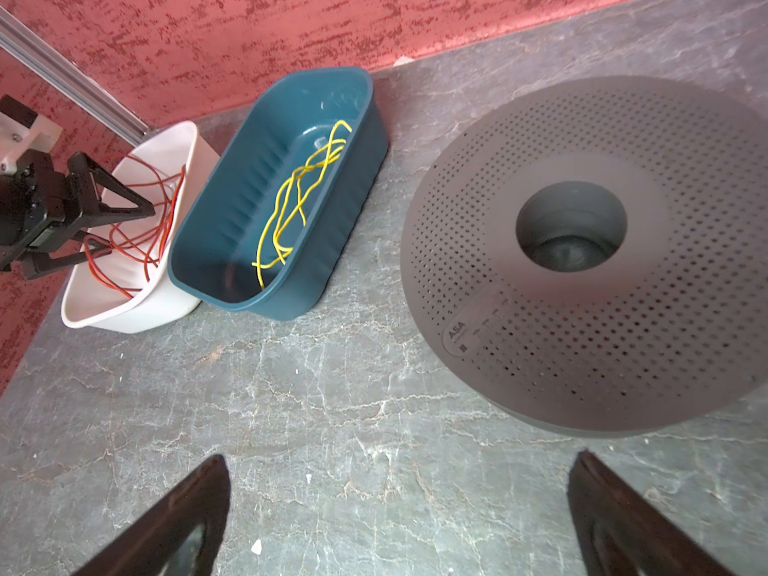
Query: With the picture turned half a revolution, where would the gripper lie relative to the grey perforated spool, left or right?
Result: right
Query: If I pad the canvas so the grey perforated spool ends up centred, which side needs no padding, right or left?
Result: left
